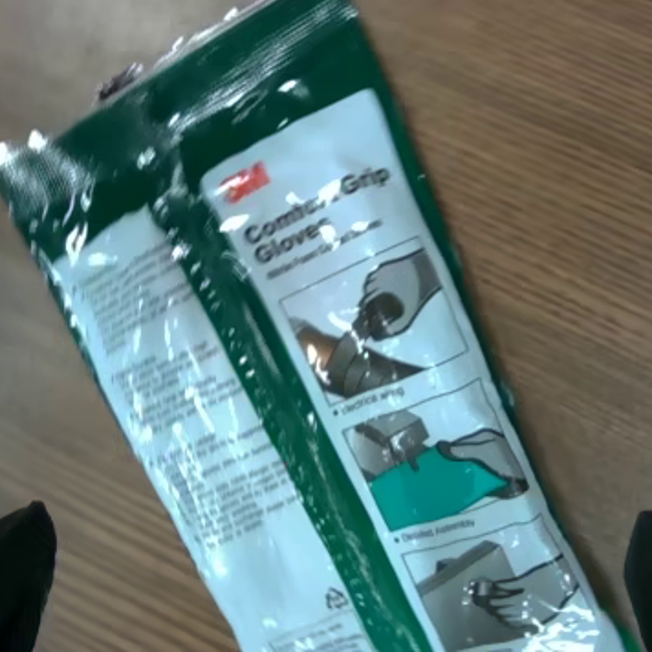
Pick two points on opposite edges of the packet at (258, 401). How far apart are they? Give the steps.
Physical size ≈ 12.5 cm
Opposite edges: (137, 453), (469, 313)
Apparent size = √((469 − 137)² + (453 − 313)²) = 360 px
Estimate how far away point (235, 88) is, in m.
0.19
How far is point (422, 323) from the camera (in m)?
0.18
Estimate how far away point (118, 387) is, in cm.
20.9
